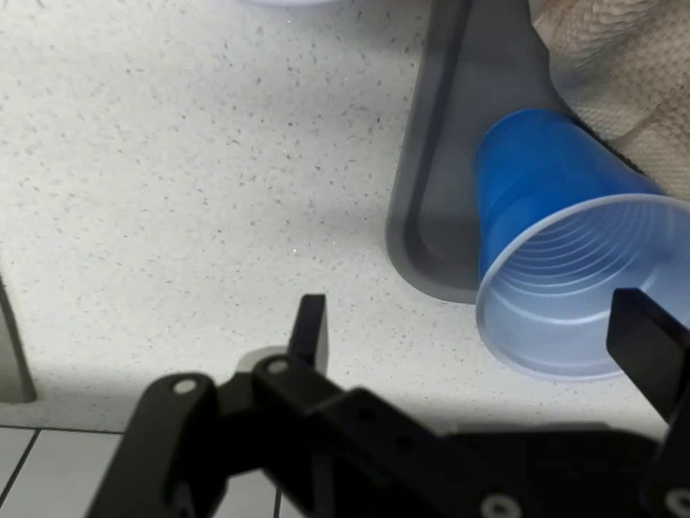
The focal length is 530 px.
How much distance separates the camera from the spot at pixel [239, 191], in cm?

About 31 cm.

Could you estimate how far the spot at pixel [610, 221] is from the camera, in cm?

About 21 cm.

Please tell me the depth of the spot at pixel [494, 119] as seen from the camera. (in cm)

About 28 cm.

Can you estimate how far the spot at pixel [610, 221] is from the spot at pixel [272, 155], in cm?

About 18 cm.

